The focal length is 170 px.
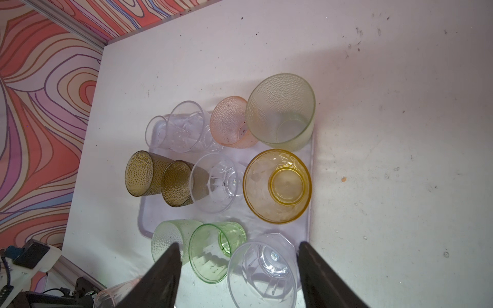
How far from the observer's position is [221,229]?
0.24 metres

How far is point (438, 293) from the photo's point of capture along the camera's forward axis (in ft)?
0.65

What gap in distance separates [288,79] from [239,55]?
0.21 meters

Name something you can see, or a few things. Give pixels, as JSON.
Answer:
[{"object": "yellow glass", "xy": [277, 186]}]

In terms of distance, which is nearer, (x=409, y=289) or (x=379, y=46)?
(x=409, y=289)

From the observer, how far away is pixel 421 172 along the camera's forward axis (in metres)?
0.22

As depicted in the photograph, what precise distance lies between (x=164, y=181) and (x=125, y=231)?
0.26 metres

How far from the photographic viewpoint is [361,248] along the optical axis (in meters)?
0.23

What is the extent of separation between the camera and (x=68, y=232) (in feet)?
1.86

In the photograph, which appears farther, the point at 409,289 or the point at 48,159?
the point at 48,159

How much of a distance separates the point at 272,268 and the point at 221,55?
1.341ft

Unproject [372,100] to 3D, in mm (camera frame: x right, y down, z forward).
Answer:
(202, -74, 255)

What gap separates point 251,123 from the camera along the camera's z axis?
21.2 centimetres

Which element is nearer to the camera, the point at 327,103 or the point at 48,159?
the point at 327,103

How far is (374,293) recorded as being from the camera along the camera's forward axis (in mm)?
222

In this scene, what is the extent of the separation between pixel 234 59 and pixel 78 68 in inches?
25.07

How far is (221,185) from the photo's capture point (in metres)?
0.33

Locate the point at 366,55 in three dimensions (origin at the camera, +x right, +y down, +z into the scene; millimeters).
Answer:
(203, -143, 267)
